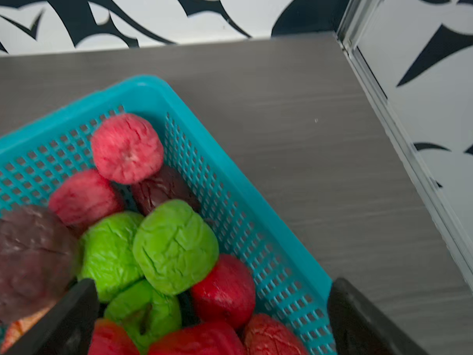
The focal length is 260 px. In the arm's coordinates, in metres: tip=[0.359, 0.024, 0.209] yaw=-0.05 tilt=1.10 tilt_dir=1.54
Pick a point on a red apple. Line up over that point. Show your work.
Red apple: pixel (201, 349)
Spot straight below the gripper: (229, 322)
Offset right in the image ~ -0.017 m
Offset up in the image ~ -0.016 m
Image right, in the arm's axes = (cos(yaw), sin(yaw)) = (cos(-0.05), sin(-0.05)) = (0.999, -0.050)
Image up, in the arm's axes = (-sin(yaw), cos(yaw)) = (0.050, 0.999)
Move = offset right * image right + offset up * image up = -0.017 * (0.999, -0.050) + (-0.016) * (0.050, 0.999) = (-0.018, -0.015) m
Target = tip + move = (0.359, 0.024) + (-0.018, -0.015) = (0.341, 0.009) m
Distance to move = sqrt((-0.018)**2 + (-0.015)**2) = 0.023 m
Lined up already (within 0.02 m)? 0.023 >= 0.02, so no
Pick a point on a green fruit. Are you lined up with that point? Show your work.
Green fruit: pixel (174, 247)
Spot straight below the gripper: (229, 322)
Offset right in the image ~ -0.040 m
Offset up in the image ~ 0.041 m
Image right, in the arm's axes = (cos(yaw), sin(yaw)) = (cos(-0.05), sin(-0.05)) = (0.999, -0.050)
Image up, in the arm's axes = (-sin(yaw), cos(yaw)) = (0.050, 0.999)
Move = offset right * image right + offset up * image up = -0.040 * (0.999, -0.050) + 0.041 * (0.050, 0.999) = (-0.038, 0.043) m
Target = tip + move = (0.359, 0.024) + (-0.038, 0.043) = (0.321, 0.067) m
Distance to move = sqrt((-0.038)**2 + 0.043**2) = 0.057 m
Lined up (within 0.02 m)? 0.057 >= 0.02, so no
